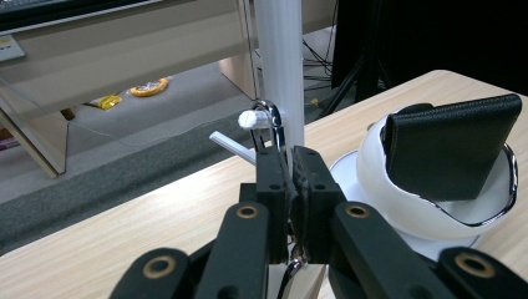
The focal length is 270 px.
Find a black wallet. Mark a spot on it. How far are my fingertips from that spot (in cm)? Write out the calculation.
Where the fingertips would meet: pixel (288, 164), depth: about 11.2 cm
Black wallet: pixel (442, 140), depth: about 22.5 cm
Forward = object depth - fingertip depth = 22.5 - 11.2 = 11.3 cm
Right of the fingertips: about 14.0 cm
Down from the fingertips: about -1.4 cm
Straight-line distance = sqrt(forward^2 + right^2 + down^2) = sqrt(11.3^2 + 14.0^2 + (-1.4)^2) = 18.0 cm
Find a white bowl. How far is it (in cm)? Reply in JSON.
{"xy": [446, 221], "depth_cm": 20.8}
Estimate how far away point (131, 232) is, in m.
0.33
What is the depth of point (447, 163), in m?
0.24
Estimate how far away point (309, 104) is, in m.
1.72
